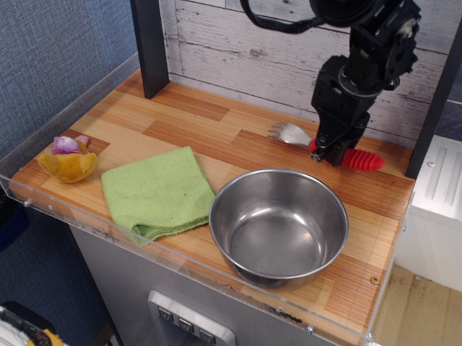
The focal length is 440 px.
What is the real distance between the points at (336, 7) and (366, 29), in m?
0.04
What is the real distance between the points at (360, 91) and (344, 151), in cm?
7.8
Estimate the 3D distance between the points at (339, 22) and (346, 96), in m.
0.13
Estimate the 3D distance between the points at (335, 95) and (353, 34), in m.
0.06
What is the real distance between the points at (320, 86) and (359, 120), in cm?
5.0
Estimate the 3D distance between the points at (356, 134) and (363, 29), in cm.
17.1
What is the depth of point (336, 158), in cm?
43.5
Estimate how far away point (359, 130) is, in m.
0.44
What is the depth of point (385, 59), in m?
0.34
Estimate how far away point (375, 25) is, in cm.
29.8
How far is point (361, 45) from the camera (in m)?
0.35
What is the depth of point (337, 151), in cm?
42.5
